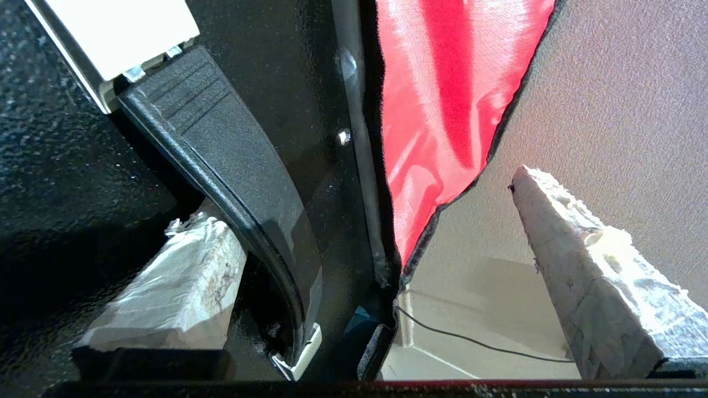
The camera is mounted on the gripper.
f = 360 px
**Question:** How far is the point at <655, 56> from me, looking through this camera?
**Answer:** 252 millimeters

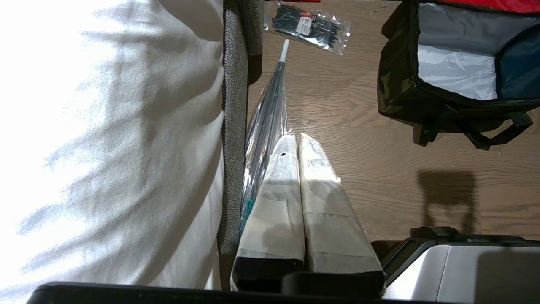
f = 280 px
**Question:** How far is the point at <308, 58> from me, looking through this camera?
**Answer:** 731 millimeters

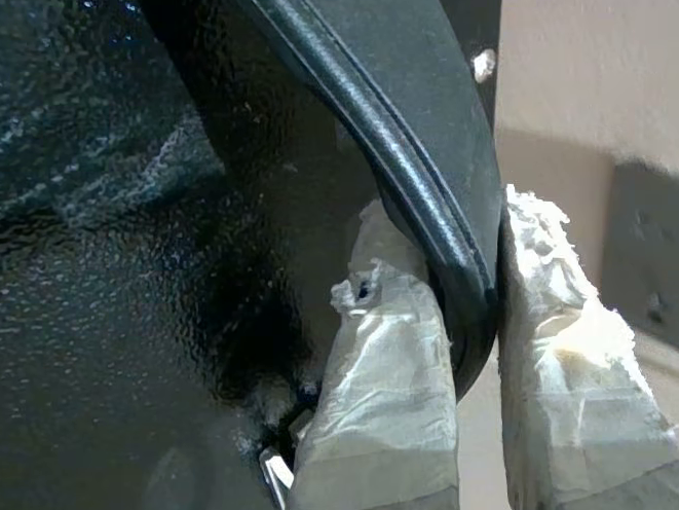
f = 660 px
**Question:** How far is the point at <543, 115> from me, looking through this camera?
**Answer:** 372 millimeters

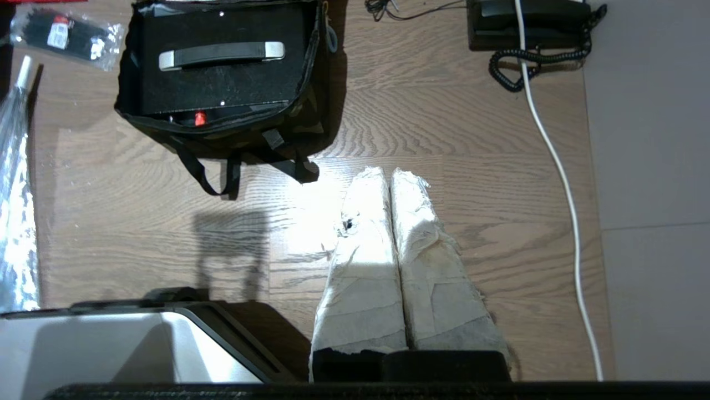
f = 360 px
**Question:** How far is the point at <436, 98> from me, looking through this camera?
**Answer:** 690 millimeters

